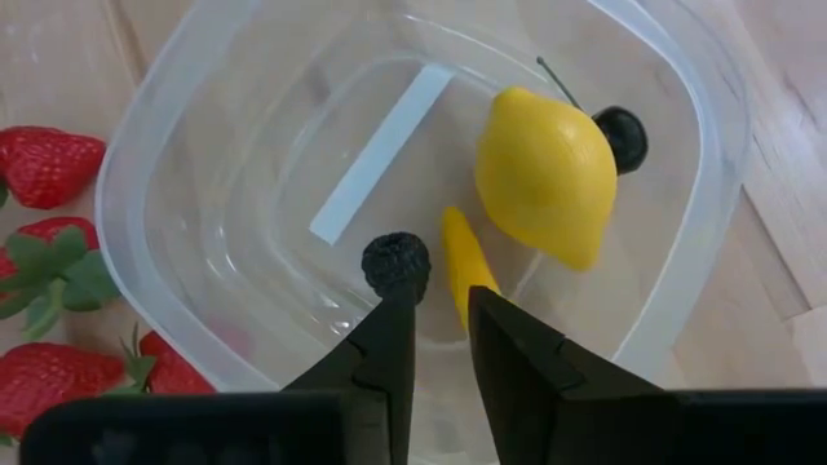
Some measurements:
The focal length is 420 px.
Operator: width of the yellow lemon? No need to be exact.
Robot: about 5 cm
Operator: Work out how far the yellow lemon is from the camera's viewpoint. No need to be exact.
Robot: about 13 cm
